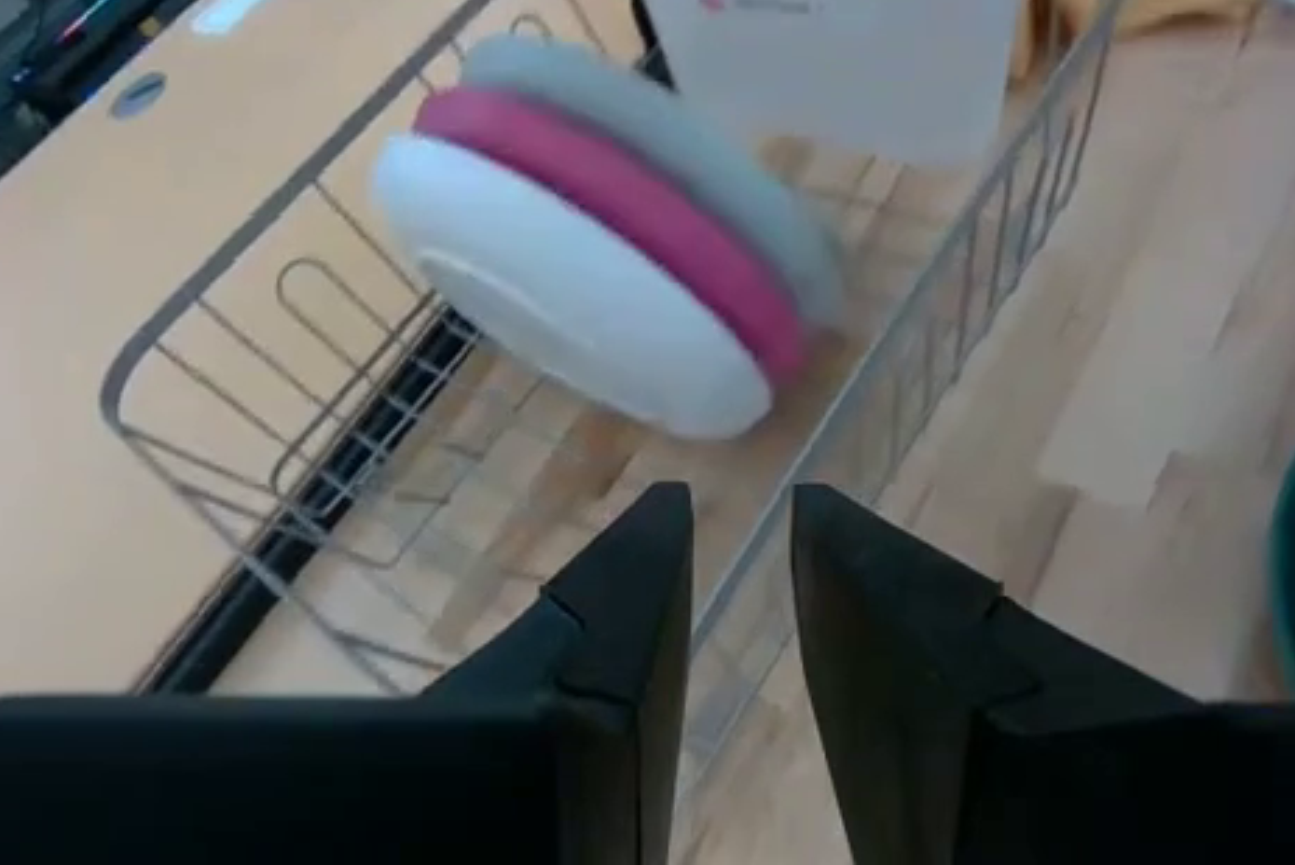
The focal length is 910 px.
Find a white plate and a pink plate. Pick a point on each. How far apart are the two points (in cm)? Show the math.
White plate: pixel (580, 306), depth: about 31.5 cm
Pink plate: pixel (499, 124), depth: about 31.9 cm
Offset across the image: about 7.1 cm
Depth offset = 31.9 - 31.5 = 0.4 cm
Total distance = sqrt(offset across the image^2 + depth offset^2) = sqrt(7.1^2 + 0.4^2) = 7.1 cm
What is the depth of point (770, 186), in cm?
33.0
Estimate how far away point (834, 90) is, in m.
0.432
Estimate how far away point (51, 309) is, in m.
0.784
